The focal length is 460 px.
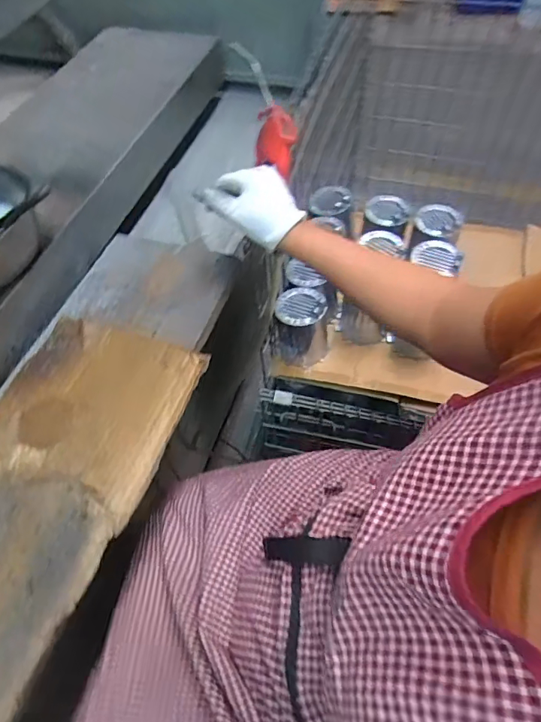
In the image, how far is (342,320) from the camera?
86.5 cm

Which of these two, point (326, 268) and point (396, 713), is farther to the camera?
point (326, 268)

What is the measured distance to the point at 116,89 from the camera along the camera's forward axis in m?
0.903

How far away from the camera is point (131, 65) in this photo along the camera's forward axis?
35.06 inches

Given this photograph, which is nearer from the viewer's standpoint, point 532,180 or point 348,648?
point 348,648

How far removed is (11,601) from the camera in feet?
1.341

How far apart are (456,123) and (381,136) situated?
8.47 inches

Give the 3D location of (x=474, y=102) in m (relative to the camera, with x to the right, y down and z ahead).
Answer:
(0.547, -0.692, 1.244)

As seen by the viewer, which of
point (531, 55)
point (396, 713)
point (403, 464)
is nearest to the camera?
point (396, 713)

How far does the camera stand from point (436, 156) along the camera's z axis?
4.626 feet

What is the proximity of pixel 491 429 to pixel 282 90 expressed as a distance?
35.30 inches

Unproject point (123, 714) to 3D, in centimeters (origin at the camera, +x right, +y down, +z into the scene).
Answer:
(-16.1, 38.7, 50.8)

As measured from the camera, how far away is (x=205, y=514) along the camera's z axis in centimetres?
58.7

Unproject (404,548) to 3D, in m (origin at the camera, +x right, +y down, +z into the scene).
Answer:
(0.072, 0.101, 0.250)

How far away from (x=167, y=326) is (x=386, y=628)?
1.382 ft

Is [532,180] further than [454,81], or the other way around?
[532,180]

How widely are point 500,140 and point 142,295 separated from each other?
1244 mm

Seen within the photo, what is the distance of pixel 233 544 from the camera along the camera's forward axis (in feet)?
1.770

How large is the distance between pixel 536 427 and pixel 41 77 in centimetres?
128.2

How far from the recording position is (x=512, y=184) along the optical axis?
1.466m

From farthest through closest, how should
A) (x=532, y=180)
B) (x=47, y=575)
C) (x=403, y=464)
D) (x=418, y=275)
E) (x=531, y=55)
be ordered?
(x=532, y=180) → (x=531, y=55) → (x=418, y=275) → (x=47, y=575) → (x=403, y=464)

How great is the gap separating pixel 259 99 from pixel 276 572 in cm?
86.3

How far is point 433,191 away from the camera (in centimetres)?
151.1
